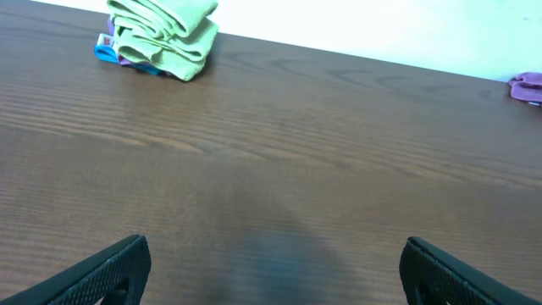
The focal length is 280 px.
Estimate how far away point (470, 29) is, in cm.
58.8
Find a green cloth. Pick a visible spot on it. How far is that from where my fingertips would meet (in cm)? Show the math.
Where the fingertips would meet: at (270, 250), depth ~ 9.5 cm
Green cloth: at (166, 32), depth ~ 36.7 cm
Forward = object depth - fingertip depth = 36.7 - 9.5 = 27.2 cm
Right of the fingertips ~ -14.2 cm
Down from the fingertips ~ -19.5 cm
Straight-line distance = sqrt(forward**2 + right**2 + down**2) = sqrt(27.2**2 + (-14.2)**2 + (-19.5)**2) = 36.4 cm
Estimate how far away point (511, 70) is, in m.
0.65
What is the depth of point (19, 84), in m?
0.34
